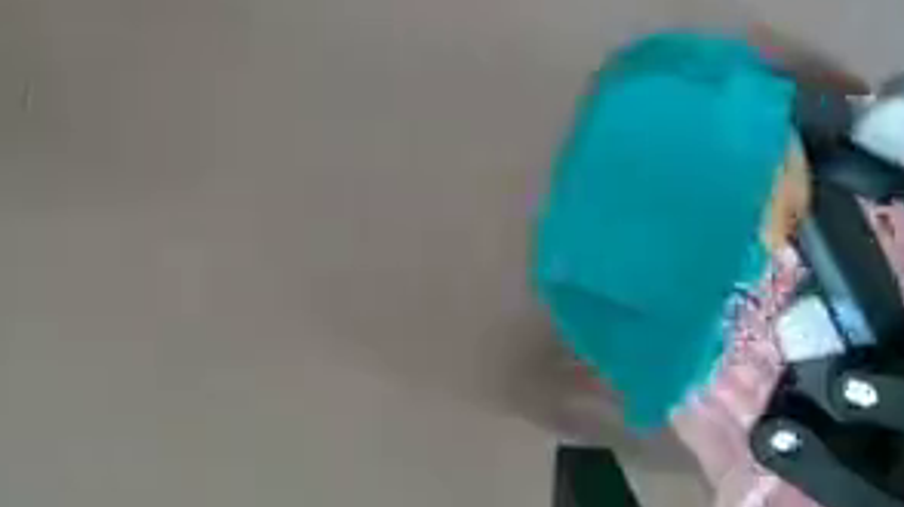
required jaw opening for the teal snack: 4.7 centimetres.
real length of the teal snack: 7.2 centimetres.
